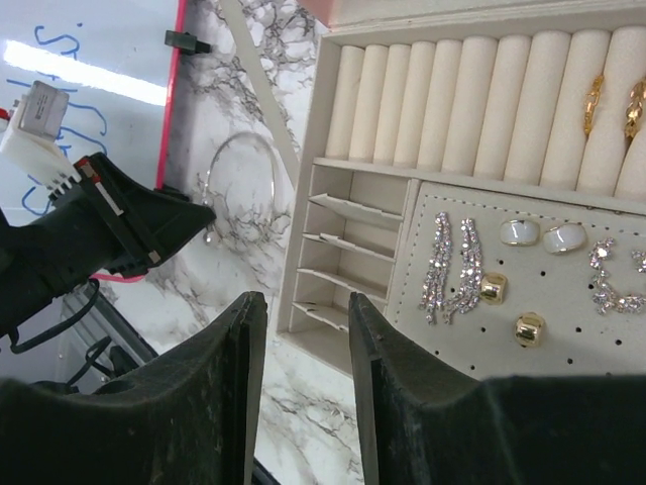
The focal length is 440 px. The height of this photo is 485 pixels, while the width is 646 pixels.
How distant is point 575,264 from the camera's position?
0.157 meters

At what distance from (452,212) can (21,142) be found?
298 millimetres

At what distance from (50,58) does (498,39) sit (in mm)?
408

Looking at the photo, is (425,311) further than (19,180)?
No

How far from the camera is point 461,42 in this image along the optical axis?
7.46 inches

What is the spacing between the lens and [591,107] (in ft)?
0.515

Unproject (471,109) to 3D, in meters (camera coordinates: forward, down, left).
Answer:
(0.187, -0.057, -0.064)

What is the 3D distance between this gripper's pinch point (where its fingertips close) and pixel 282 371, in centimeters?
24.0

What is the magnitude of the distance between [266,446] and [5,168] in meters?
0.366

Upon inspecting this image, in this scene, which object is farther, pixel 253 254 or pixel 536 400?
pixel 253 254

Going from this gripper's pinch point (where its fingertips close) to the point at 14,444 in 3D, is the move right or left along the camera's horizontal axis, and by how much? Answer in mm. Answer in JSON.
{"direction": "left", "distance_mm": 18}

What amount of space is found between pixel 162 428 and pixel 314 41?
0.336 m

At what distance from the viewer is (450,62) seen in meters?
0.192

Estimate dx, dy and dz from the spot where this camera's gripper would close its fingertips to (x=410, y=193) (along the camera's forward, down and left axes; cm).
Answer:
(5.2, -4.2, -4.6)

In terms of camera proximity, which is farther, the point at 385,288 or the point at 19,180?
the point at 19,180

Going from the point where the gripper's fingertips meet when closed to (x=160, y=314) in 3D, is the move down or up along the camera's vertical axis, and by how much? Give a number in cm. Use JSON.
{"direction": "down", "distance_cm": 6.4}

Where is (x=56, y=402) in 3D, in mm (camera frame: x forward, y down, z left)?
(38, 14, 24)

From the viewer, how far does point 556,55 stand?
16.4 centimetres

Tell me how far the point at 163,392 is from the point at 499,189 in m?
0.153

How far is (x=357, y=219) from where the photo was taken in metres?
0.237

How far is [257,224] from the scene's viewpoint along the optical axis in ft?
1.267

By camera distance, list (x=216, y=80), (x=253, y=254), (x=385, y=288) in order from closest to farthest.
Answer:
(x=385, y=288), (x=253, y=254), (x=216, y=80)

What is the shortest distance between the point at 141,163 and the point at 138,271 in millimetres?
139

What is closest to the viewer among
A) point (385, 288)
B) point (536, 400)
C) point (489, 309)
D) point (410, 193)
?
point (536, 400)

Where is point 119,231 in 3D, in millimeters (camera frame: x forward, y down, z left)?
(333, -8, 155)

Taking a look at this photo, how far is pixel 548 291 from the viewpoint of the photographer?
0.162 metres

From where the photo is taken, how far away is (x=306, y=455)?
0.353 meters
